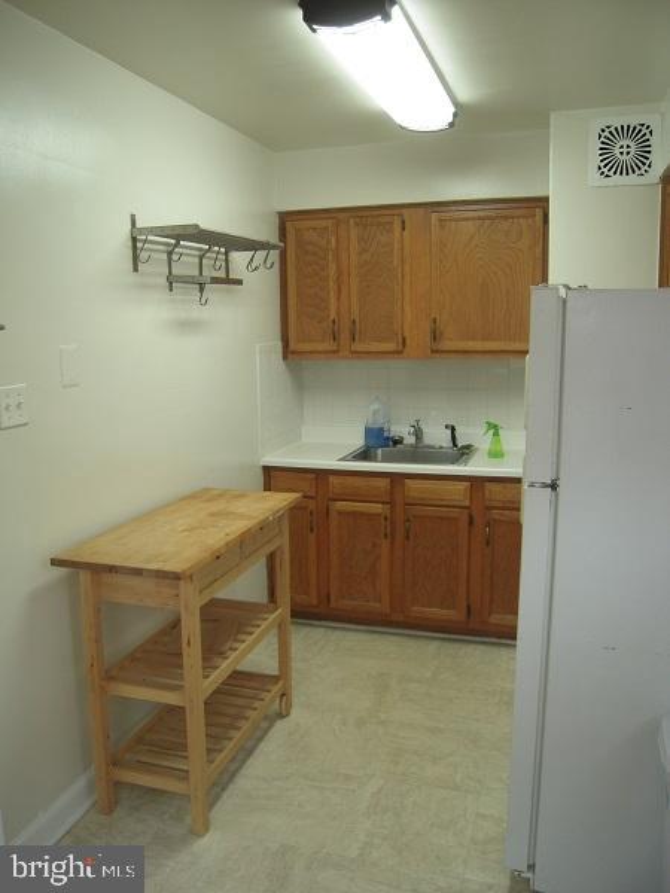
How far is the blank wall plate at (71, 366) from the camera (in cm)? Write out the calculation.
Edge pixels: (69, 344), (71, 388)
Physical span ≈ 13.2 cm
Span in pixels = √((71 − 69)² + (388 − 344)²) = 44 px
Focal length ≈ 720 px
Depth = focal length × physical span / span in pixels = 720 × 13.2 / 44 = 216.0 cm
